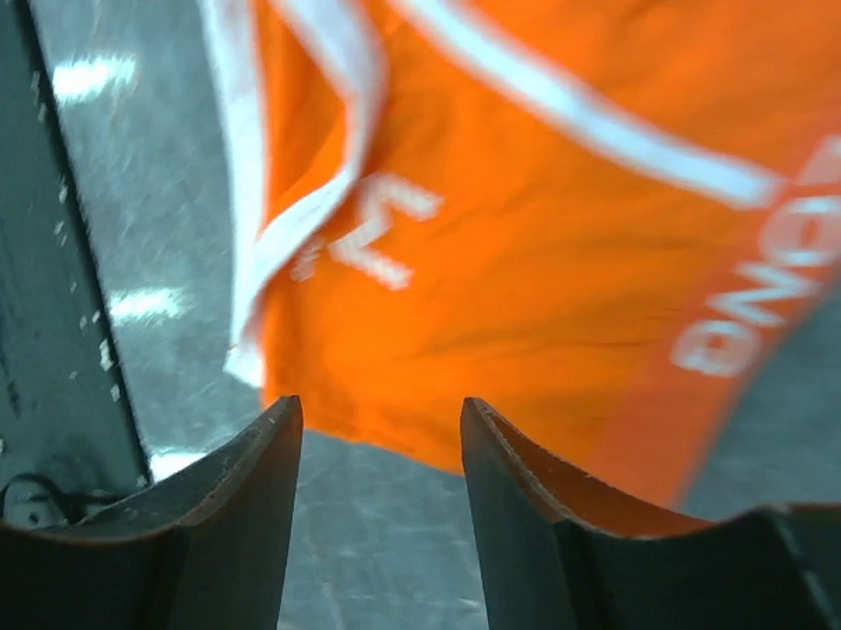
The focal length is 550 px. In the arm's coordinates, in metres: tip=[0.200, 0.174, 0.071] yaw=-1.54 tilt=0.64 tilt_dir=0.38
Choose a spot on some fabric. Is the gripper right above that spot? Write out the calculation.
Fabric: at (554, 210)
Spot straight below the gripper: (422, 354)
Gap right in the picture ≈ 0.044 m
Gap up in the picture ≈ 0.052 m
Picture right, in the arm's axes = (cos(yaw), sin(yaw)) = (cos(-1.54), sin(-1.54)) = (0.031, -1.000)
Picture up, in the arm's axes = (-sin(yaw), cos(yaw)) = (1.000, 0.031)
Move = gap right × picture right + gap up × picture up = 0.044 × (0.031, -1.000) + 0.052 × (1.000, 0.031) = (0.053, -0.042) m
Goal = tip + move = (0.200, 0.174) + (0.053, -0.042) = (0.253, 0.132) m
Length of the move = √(0.053² + (-0.042)²) = 0.068 m
Lined up (within 0.02 m)? 0.068 ≥ 0.02, so no
